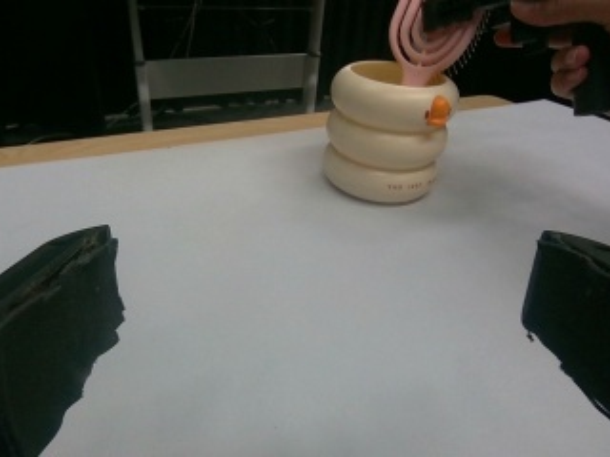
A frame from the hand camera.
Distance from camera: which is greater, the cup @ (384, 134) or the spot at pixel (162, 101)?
The spot at pixel (162, 101) is the more distant one.
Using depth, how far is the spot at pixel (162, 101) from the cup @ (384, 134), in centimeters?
Approximately 157cm.
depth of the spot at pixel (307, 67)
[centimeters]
The depth is 183cm.
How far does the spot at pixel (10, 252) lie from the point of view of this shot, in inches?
It's about 10in away.
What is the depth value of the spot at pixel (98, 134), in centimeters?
Looks like 158cm.
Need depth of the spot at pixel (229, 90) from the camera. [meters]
It's about 1.75m away.
